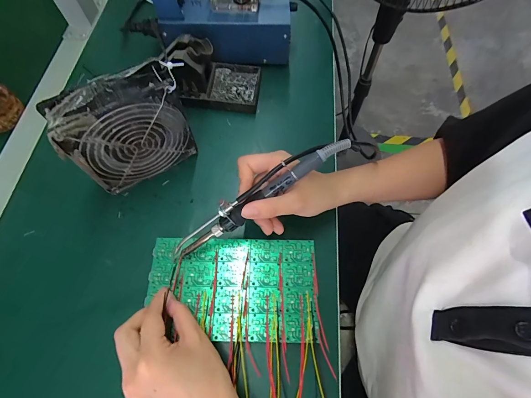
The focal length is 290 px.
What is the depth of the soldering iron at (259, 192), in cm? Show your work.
Opposite edges: (175, 257), (337, 141)
Real size across the view ~ 19.3 cm
Size in pixels = sqrt((337 - 175)**2 + (257 - 141)**2) = 199 px
Depth = focal length * real size / size in pixels = 290 * 19.3 / 199 = 28.1 cm
